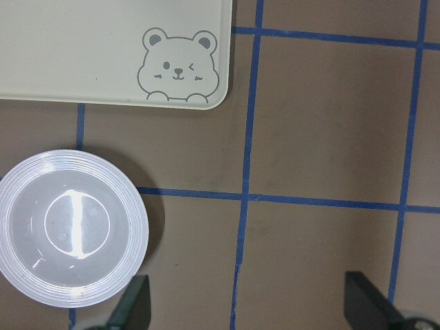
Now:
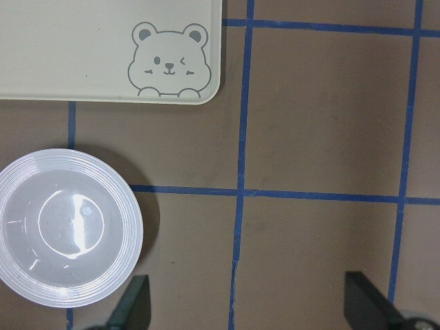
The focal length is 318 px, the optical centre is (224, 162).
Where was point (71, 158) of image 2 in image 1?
[79, 159]
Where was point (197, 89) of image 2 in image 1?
[205, 94]
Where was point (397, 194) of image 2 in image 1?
[397, 202]
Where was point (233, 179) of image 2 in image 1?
[238, 184]
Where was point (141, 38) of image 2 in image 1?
[152, 44]
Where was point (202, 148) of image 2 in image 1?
[208, 153]
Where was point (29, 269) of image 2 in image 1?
[33, 267]
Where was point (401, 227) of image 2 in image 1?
[401, 234]
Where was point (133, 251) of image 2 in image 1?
[138, 253]
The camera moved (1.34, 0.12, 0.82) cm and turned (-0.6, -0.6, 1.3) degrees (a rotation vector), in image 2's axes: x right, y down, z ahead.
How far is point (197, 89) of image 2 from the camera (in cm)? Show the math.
Match in image 1: (205, 94)
Lens distortion: small
Without the rotation = (205, 94) rotated by (0.6, 0.6, -1.3) degrees = (207, 91)
Disparity in x = 207 - 197 = 10 px
Pixels from centre = 207 - 224 = -17 px
Depth = (focal length × move right - pixels from centre × move ahead) / disparity = (318 × 1.34 - (-17) × 0.82) / 10 = (426.12 - (-13.94)) / 10 = 440.06 / 10 = 44.0 cm
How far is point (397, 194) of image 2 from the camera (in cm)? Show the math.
Match in image 1: (397, 202)
Lens distortion: small
Without the rotation = (397, 202) rotated by (0.6, 0.6, -1.3) degrees = (402, 195)
Disparity in x = 402 - 397 = 5 px, too small to triangulate
Depth ≈ 46.8 cm
